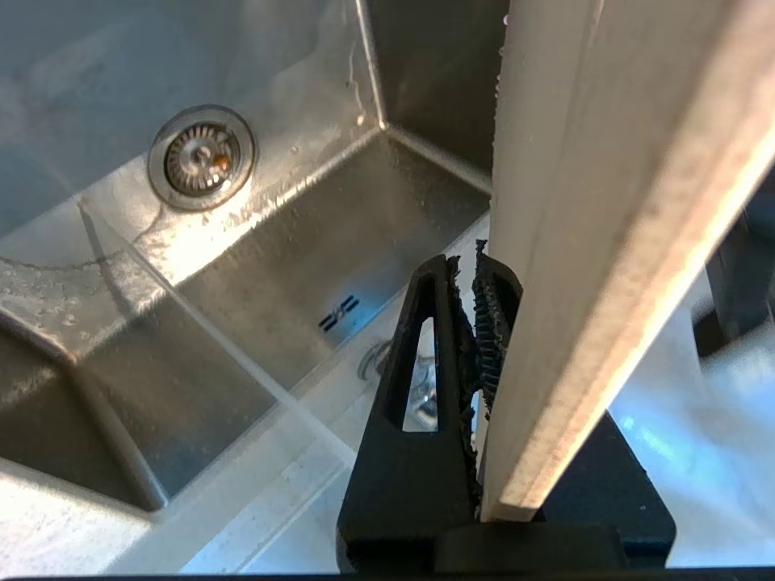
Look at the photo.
Determine whether the drain strainer is wider than 58 millimeters. yes
Work out how far the drain strainer is from the camera's viewpoint. 531 millimeters
